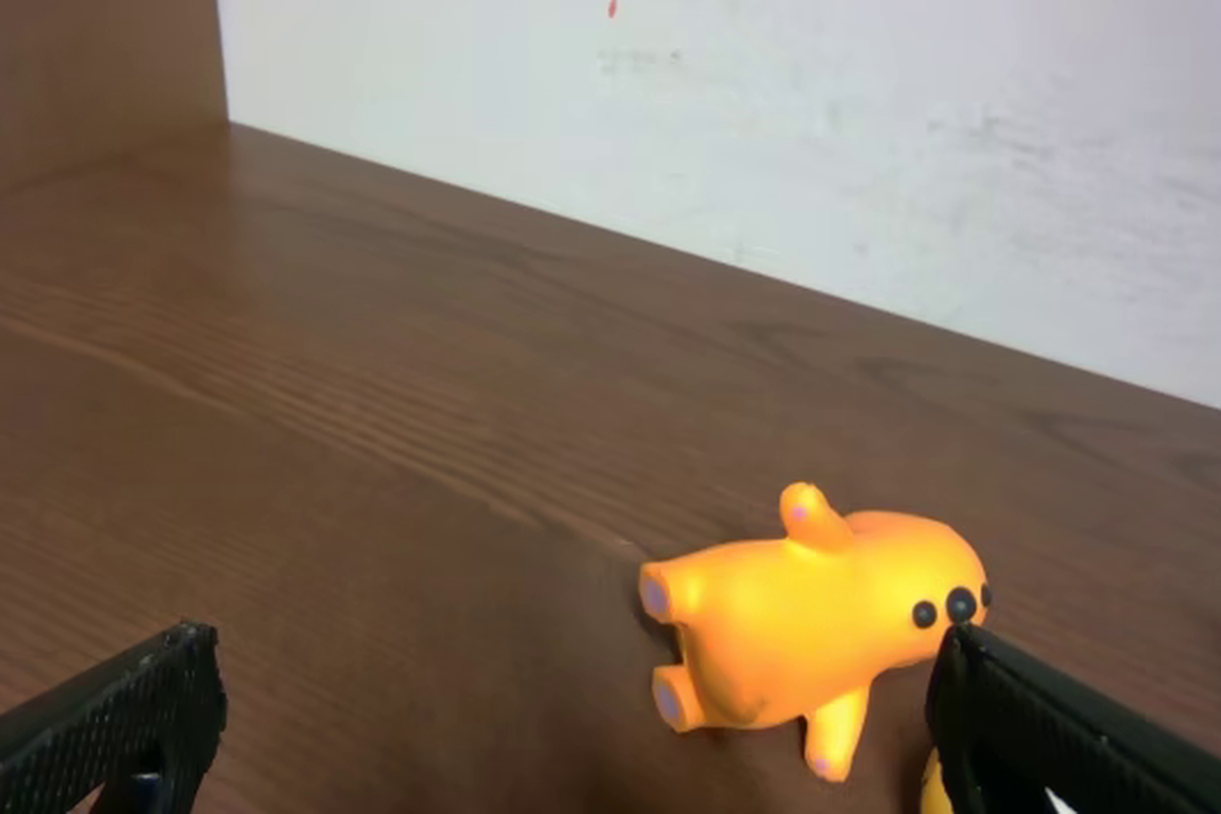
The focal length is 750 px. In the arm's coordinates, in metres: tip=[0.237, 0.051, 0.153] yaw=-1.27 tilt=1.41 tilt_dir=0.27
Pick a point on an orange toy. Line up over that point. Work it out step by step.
Orange toy: pixel (812, 609)
Spot straight below the gripper: below the image
Gap right in the image ≈ 0.101 m
Gap up in the image ≈ 0.102 m
Image right, in the arm's axes = (cos(yaw), sin(yaw)) = (cos(-1.27), sin(-1.27)) = (0.296, -0.955)
Image up, in the arm's axes = (-sin(yaw), cos(yaw)) = (0.955, 0.296)
Move = gap right · image right + gap up · image up = 0.101 · (0.296, -0.955) + 0.102 · (0.955, 0.296) = (0.127, -0.066) m
Goal = tip + move = (0.237, 0.051) + (0.127, -0.066) = (0.364, -0.015) m
Length of the move = √(0.127² + (-0.066)²) = 0.143 m
Lined up before moving (within 0.02 m)? 0.143 ≥ 0.02, so no
